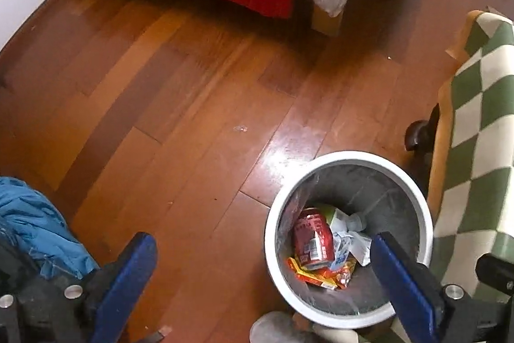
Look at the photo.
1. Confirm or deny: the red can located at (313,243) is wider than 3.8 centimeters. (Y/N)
Y
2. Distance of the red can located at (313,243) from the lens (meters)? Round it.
About 0.45 meters.
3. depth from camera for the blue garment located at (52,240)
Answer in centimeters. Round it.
45 centimeters or so.
